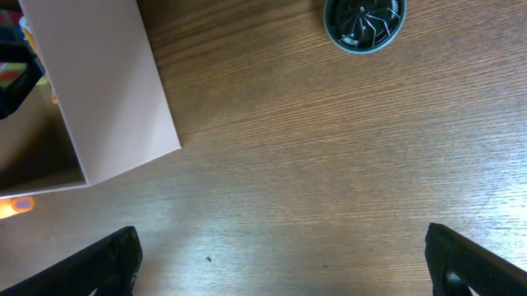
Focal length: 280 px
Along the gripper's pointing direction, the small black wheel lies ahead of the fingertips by 12.6 centimeters.
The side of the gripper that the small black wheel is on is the right.
